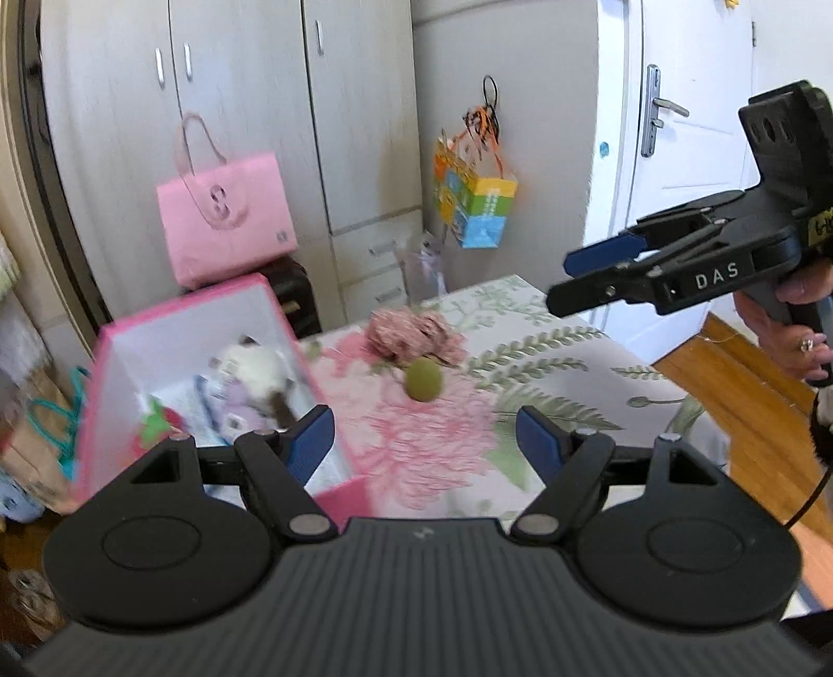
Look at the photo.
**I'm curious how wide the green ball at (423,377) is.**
3.7 centimetres.

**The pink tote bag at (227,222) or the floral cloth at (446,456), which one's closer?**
The floral cloth.

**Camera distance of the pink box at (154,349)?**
36.6 centimetres.

